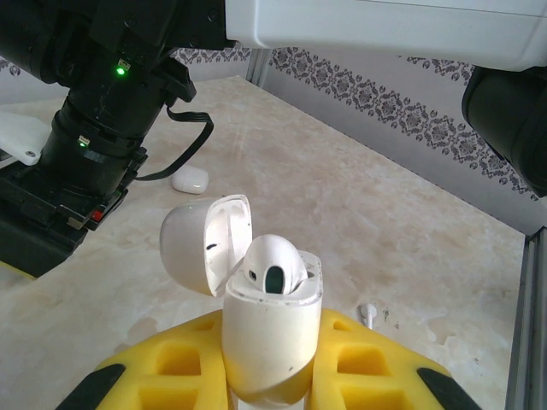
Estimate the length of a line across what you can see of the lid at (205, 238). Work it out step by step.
Real size ≈ 2.3 cm
Edge pixels: (203, 199), (210, 295)
Apparent size = √((210 - 203)² + (295 - 199)²) = 96 px
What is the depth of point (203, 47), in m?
0.184
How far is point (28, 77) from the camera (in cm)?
49.9
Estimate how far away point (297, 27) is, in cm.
18.0
